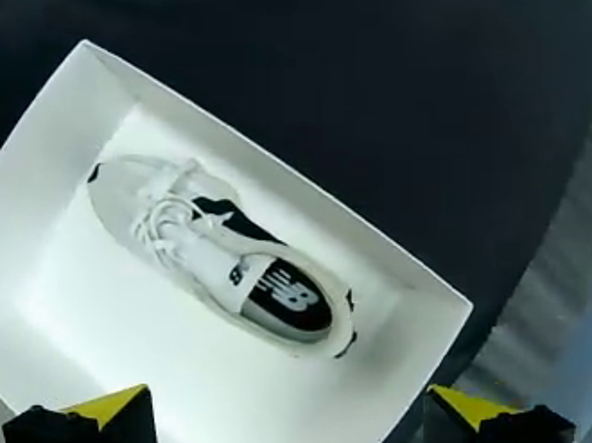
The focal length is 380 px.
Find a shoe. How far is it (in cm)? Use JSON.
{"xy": [164, 208], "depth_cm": 31.0}
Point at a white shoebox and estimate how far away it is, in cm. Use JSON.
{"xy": [52, 311], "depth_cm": 38.2}
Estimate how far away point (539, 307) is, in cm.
39.8
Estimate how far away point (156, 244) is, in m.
0.301
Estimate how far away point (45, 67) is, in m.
0.385
